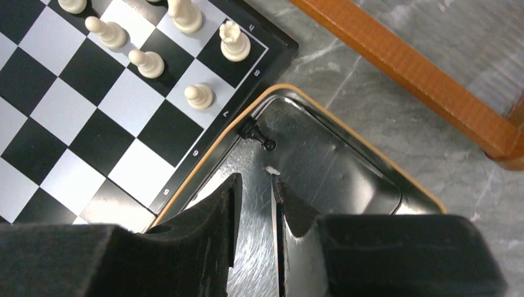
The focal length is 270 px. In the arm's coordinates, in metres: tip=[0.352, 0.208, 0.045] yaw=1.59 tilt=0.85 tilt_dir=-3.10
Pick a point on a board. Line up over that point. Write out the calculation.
Board: at (106, 137)
Spot straight below the gripper: (260, 173)
Error right in the image ≈ -0.098 m
Error up in the image ≈ 0.024 m
Image right, in the arm's axes = (cos(yaw), sin(yaw)) = (cos(1.59), sin(1.59)) = (-0.019, 1.000)
Image up, in the arm's axes = (-sin(yaw), cos(yaw)) = (-1.000, -0.019)
Move = error right × image right + error up × image up = -0.098 × (-0.019, 1.000) + 0.024 × (-1.000, -0.019) = (-0.022, -0.098) m
New position = tip + move = (0.352, 0.208) + (-0.022, -0.098) = (0.330, 0.110) m
Distance to move = √((-0.022)² + (-0.098)²) = 0.100 m
Lined up already (within 0.02 m)? 0.100 ≥ 0.02, so no
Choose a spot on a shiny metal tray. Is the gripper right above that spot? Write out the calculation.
Shiny metal tray: at (337, 171)
Spot straight below the gripper: (260, 173)
Error right in the image ≈ 0.053 m
Error up in the image ≈ 0.001 m
Image right, in the arm's axes = (cos(yaw), sin(yaw)) = (cos(1.59), sin(1.59)) = (-0.019, 1.000)
Image up, in the arm's axes = (-sin(yaw), cos(yaw)) = (-1.000, -0.019)
Move = error right × image right + error up × image up = 0.053 × (-0.019, 1.000) + 0.001 × (-1.000, -0.019) = (-0.002, 0.053) m
New position = tip + move = (0.352, 0.208) + (-0.002, 0.053) = (0.350, 0.261) m
Distance to move = √((-0.002)² + 0.053²) = 0.053 m
Lined up (within 0.02 m)? 0.053 ≥ 0.02, so no
